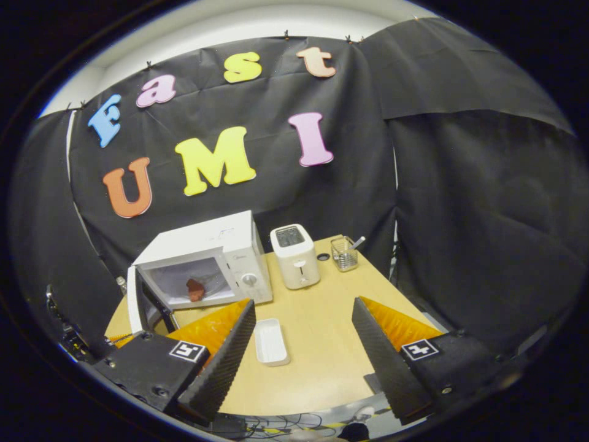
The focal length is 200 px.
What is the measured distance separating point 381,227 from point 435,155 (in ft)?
1.908

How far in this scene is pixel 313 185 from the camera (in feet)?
3.029

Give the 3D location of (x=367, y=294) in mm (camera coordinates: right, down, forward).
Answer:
(220, 252, 523)

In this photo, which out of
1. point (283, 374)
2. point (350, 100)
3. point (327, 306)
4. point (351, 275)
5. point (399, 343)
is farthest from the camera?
point (350, 100)

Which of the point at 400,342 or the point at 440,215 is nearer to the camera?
the point at 400,342

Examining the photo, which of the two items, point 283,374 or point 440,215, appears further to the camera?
point 440,215

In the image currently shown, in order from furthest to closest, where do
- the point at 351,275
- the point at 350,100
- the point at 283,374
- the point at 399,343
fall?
the point at 350,100 > the point at 351,275 > the point at 283,374 > the point at 399,343

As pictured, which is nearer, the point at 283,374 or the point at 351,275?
the point at 283,374

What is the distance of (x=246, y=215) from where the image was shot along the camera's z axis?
73.2 cm

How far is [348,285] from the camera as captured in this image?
0.586 metres

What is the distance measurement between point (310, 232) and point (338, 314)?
567 mm

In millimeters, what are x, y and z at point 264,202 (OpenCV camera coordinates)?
(-143, -100, 911)

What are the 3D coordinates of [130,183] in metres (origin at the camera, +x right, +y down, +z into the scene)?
(-0.833, -0.226, 0.723)

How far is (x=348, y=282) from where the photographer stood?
0.600 metres

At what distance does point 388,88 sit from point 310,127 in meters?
0.481

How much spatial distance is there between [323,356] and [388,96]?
118.8cm

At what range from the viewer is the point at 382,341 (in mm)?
76

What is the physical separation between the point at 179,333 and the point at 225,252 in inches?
15.52

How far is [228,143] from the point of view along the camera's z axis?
0.817 metres

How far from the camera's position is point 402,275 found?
112.9 cm

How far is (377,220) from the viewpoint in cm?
101.8

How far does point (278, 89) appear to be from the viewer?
2.485 ft

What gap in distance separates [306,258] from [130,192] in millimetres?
945
